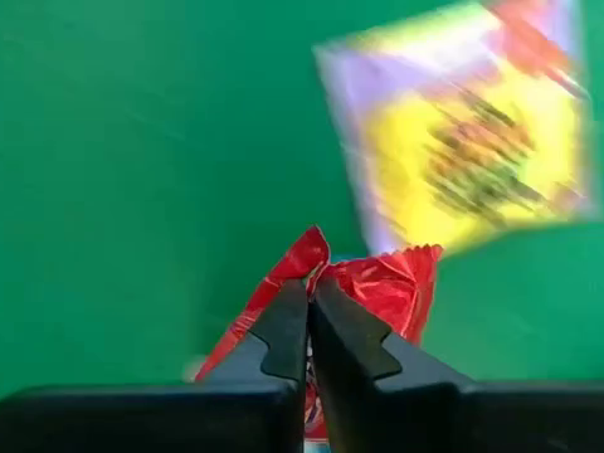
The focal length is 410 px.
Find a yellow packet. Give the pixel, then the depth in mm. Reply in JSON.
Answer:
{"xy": [467, 126], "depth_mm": 146}

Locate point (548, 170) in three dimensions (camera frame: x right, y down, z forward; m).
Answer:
(0.090, -0.021, 0.155)

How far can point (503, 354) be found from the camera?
173 millimetres

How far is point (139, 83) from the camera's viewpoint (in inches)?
5.04

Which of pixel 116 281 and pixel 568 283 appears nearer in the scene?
pixel 116 281

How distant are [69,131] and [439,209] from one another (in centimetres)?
13.2

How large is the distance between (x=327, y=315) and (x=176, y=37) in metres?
0.101

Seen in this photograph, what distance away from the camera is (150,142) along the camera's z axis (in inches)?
5.24

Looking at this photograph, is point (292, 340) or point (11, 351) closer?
point (292, 340)

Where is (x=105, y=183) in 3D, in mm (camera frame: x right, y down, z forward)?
(-68, -15, 134)

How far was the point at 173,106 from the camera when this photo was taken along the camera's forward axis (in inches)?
5.17

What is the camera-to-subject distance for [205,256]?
14.5 centimetres

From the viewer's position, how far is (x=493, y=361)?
0.173 m

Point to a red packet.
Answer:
(368, 296)

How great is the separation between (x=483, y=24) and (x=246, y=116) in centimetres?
8.5

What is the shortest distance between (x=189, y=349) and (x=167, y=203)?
0.187 ft

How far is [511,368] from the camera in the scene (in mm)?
175

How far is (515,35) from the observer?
0.142 metres

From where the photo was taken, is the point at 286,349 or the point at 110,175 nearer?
the point at 286,349
